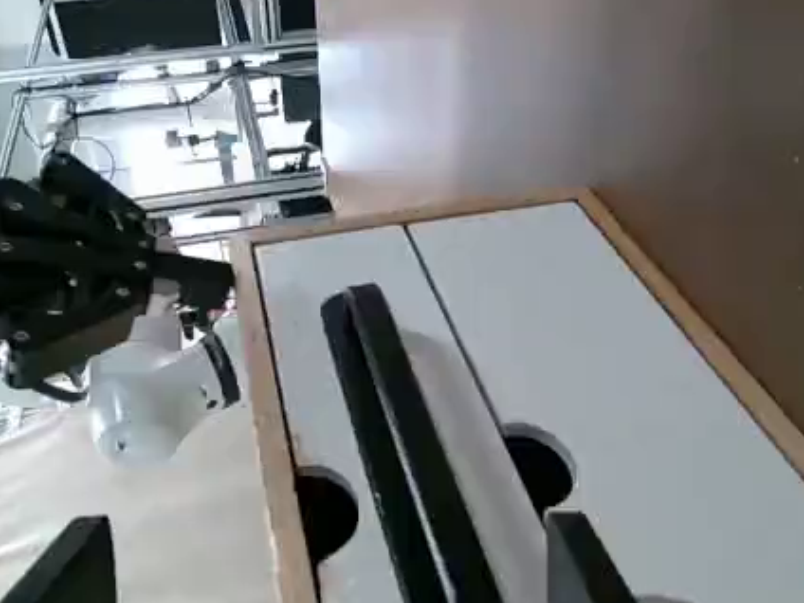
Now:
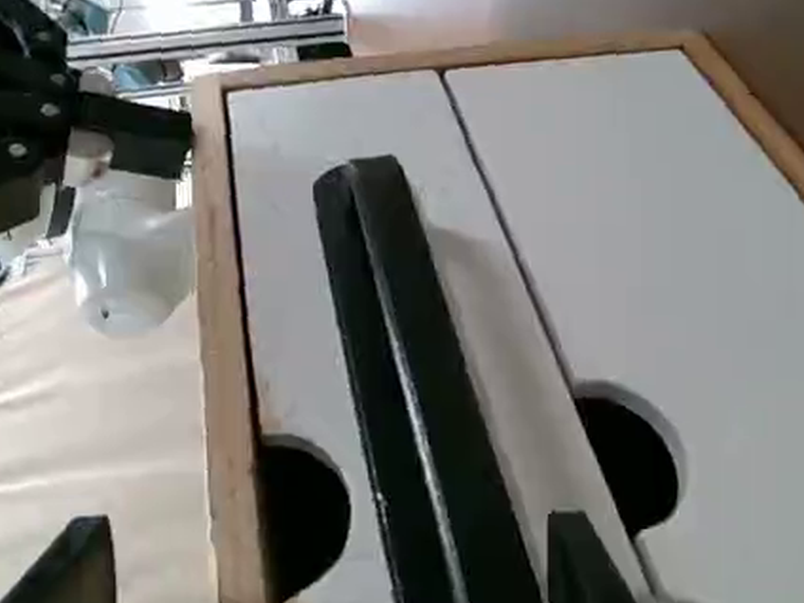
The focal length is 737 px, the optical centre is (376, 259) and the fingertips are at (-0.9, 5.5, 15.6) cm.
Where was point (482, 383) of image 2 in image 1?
[441, 429]
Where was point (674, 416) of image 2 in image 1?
[568, 442]
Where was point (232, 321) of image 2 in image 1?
[273, 398]
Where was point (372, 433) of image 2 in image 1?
[371, 457]
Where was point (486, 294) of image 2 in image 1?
[441, 373]
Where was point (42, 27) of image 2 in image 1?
[129, 209]
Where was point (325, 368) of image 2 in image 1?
[336, 424]
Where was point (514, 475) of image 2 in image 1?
[464, 484]
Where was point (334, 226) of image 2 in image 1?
[338, 333]
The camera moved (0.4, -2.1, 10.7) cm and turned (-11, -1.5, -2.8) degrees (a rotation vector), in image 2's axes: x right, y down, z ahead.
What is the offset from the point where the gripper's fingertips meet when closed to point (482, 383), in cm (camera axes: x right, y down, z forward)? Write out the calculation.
Same point in image 1: (441, 429)
Lens distortion: small
Corrected for the turn = (441, 429) rotated by (11, 1.5, 2.8) degrees = (454, 288)
Shift in y = 288 - 383 = -95 px
Pixels from centre = 288 - 259 = 29 px
Depth = (focal length × move down - pixels from centre × move ahead) / shift = (737 × (-2.1) - 29 × 10.7) / (-95) = (-1547.7 - 310.3) / (-95) = -1858 / (-95) = 19.6 cm
Right of the camera = (x - centre x) × depth / focal length = (482 - 376) × 19.6 / 737 = 2.8 cm
Down from the camera = (y - centre y) × depth / focal length = (383 - 259) × 19.6 / 737 = 3.3 cm
From the fingertips = (right, down, depth) - fingertips = (2.8, 3.3, 19.6) - (-0.9, 5.5, 15.6) = (3.7, -2.2, 4.0) cm
Between the fingers? no
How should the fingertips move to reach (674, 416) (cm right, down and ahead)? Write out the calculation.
Same point in image 1: (568, 442)
Lens distortion: small
Corrected for the turn = (568, 442) rotated by (11, 1.5, 2.8) degrees = (577, 307)
Shift in y = 307 - 416 = -109 px
Pixels from centre = 307 - 259 = 48 px
Depth = (focal length × move down - pixels from centre × move ahead) / shift = (737 × (-2.1) - 48 × 10.7) / (-109) = (-1547.7 - 513.6) / (-109) = -2061.3 / (-109) = 18.9 cm
Right of the camera = (x - centre x) × depth / focal length = (674 - 376) × 18.9 / 737 = 7.6 cm
Down from the camera = (y - centre y) × depth / focal length = (416 - 259) × 18.9 / 737 = 4.0 cm
From the fingertips = (right, down, depth) - fingertips = (7.6, 4.0, 18.9) - (-0.9, 5.5, 15.6) = (8.5, -1.5, 3.3) cm
Between the fingers? no
